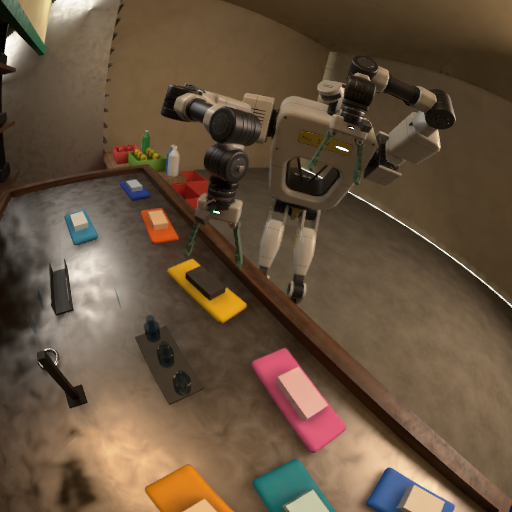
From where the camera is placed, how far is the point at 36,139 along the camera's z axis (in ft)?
5.76

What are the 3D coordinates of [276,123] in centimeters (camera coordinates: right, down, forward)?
(7.7, -49.8, 84.3)

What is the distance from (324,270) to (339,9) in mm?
3608

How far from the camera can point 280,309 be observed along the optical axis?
700 millimetres

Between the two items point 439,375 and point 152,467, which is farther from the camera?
point 439,375

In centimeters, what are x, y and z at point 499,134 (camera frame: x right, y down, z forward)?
(408.8, -204.0, 236.4)

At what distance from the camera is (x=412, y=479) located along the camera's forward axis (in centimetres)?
33.5

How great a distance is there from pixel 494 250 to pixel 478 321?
180.3cm

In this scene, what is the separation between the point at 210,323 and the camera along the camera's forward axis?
0.66 meters

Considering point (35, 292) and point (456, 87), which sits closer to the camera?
point (35, 292)

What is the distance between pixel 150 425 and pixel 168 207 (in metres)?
0.98

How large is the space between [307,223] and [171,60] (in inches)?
126.51

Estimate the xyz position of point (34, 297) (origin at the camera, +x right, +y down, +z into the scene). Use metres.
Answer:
(-0.682, 0.128, 0.545)

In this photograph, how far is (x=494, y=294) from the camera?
2.92 m

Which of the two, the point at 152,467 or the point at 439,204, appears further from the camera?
the point at 439,204

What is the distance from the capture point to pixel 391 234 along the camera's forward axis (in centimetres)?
371.1

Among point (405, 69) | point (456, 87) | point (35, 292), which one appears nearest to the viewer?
point (35, 292)

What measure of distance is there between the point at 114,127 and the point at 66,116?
3.641 ft

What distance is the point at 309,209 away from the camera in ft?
4.10

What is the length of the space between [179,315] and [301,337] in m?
0.34

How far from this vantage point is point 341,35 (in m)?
3.07

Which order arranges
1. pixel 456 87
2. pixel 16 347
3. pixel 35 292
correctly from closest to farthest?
1. pixel 16 347
2. pixel 35 292
3. pixel 456 87

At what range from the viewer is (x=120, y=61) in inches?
92.22
